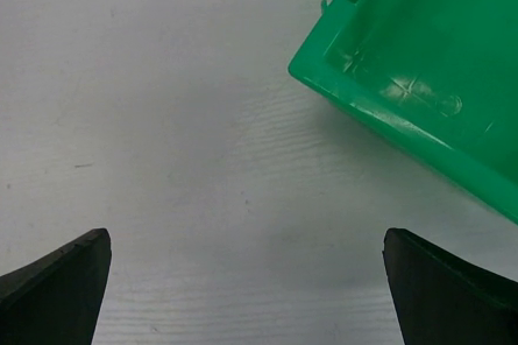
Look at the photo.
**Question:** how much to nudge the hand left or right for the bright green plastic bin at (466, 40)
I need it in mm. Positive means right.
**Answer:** +104

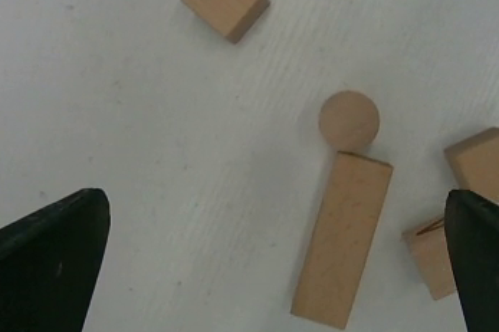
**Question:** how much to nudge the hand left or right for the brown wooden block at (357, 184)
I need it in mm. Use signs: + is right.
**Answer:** +38

